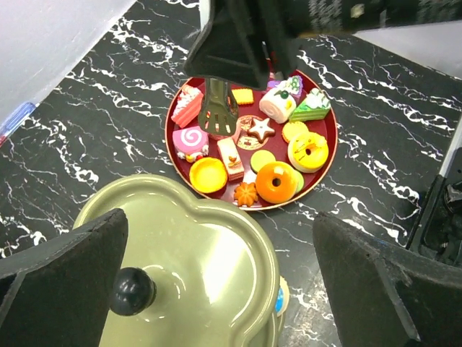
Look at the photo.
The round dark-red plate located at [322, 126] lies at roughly 57.0 centimetres from the camera.
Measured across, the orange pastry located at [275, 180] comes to 6.6 centimetres.
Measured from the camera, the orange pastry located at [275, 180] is 51.2 centimetres away.
